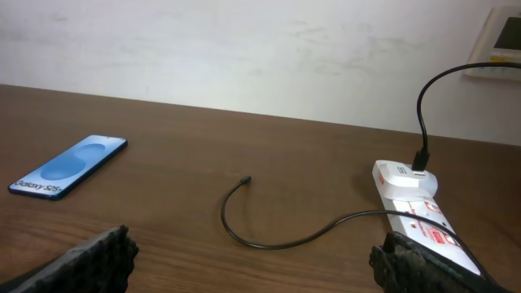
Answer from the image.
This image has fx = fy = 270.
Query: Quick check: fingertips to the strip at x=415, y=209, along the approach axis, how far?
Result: 196 millimetres
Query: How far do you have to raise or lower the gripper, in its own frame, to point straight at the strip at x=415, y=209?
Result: down 138 millimetres
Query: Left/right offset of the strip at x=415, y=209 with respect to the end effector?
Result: right 196 millimetres
